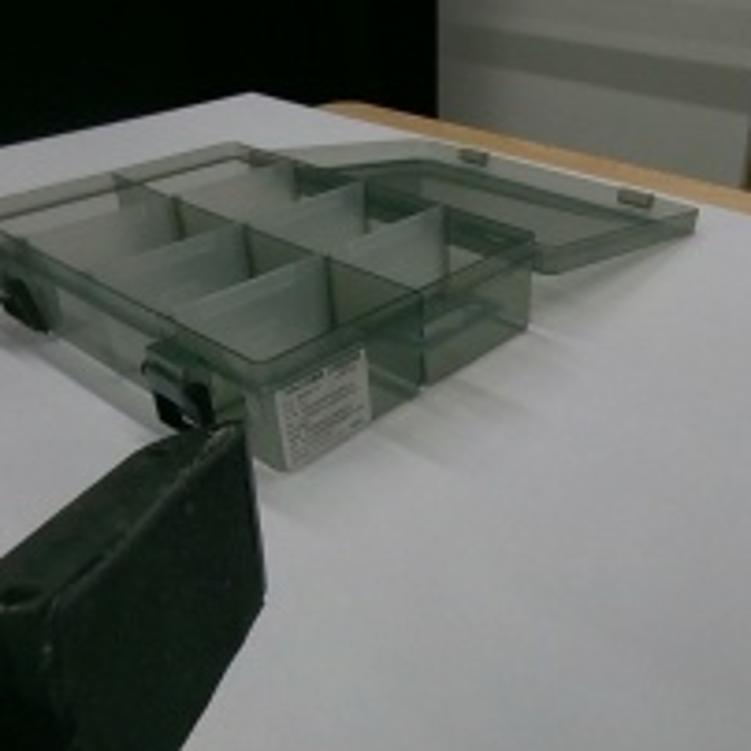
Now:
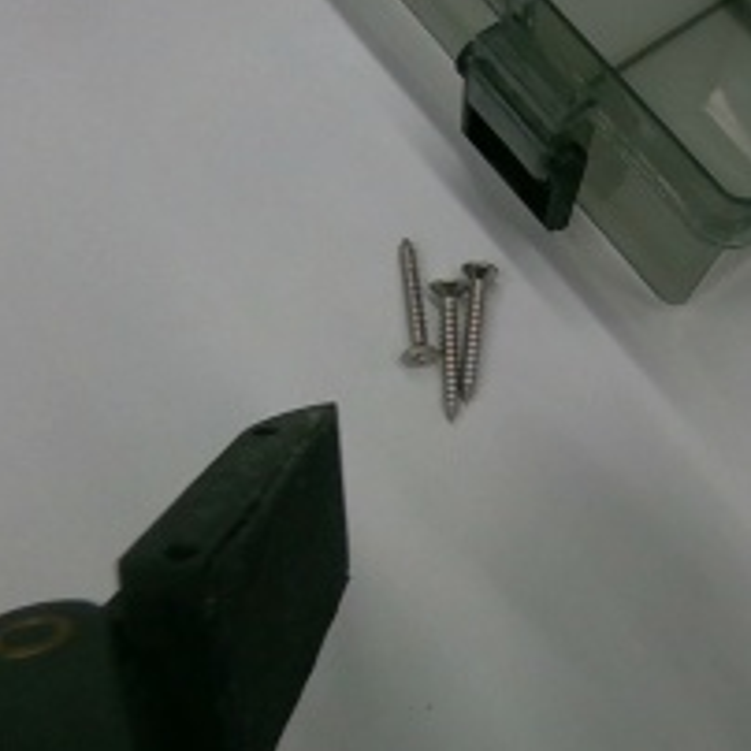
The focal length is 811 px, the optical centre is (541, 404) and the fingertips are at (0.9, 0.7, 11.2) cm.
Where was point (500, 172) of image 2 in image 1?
[170, 424]
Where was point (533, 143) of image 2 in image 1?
[177, 387]
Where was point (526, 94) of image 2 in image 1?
[171, 367]
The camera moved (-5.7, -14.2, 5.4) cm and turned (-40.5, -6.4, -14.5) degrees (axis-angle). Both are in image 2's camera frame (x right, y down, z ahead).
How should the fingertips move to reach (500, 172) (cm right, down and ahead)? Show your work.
In image 1: (170, 424)
Lens distortion: small
Without the rotation = (170, 424) rotated by (40.5, 6.4, 14.5) degrees = (272, -357)
Parallax in y = -357 - 172 = -529 px
Pixels from centre = -357 - 404 = -761 px
Depth = (focal length × move down - pixels from centre × move ahead) / parallax = (811 × (-14.2) - (-761) × 5.4) / (-529) = (-11516.2 - (-4109.4)) / (-529) = -7406.8 / (-529) = 14.0 cm
Right of the camera = (x - centre x) × depth / focal length = (500 - 541) × 14.0 / 811 = -0.7 cm
Down from the camera = (y - centre y) × depth / focal length = (172 - 404) × 14.0 / 811 = -4.0 cm
From the fingertips = (right, down, depth) - fingertips = (-0.7, -4.0, 14.0) - (0.9, 0.7, 11.2) = (-1.6, -4.7, 2.8) cm
Would closing now pinch that exact spot? no
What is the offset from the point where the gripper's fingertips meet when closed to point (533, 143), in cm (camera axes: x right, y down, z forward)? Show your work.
In image 1: (177, 387)
Lens distortion: small
Without the rotation = (177, 387) rotated by (40.5, 6.4, 14.5) degrees = (279, -421)
Parallax in y = -421 - 143 = -564 px
Pixels from centre = -421 - 404 = -825 px
Depth = (focal length × move down - pixels from centre × move ahead) / parallax = (811 × (-14.2) - (-825) × 5.4) / (-564) = (-11516.2 - (-4455)) / (-564) = -7061.2 / (-564) = 12.5 cm
Right of the camera = (x - centre x) × depth / focal length = (533 - 541) × 12.5 / 811 = -0.1 cm
Down from the camera = (y - centre y) × depth / focal length = (143 - 404) × 12.5 / 811 = -4.0 cm
From the fingertips = (right, down, depth) - fingertips = (-0.1, -4.0, 12.5) - (0.9, 0.7, 11.2) = (-1.0, -4.7, 1.3) cm
Would closing now pinch that exact spot? no
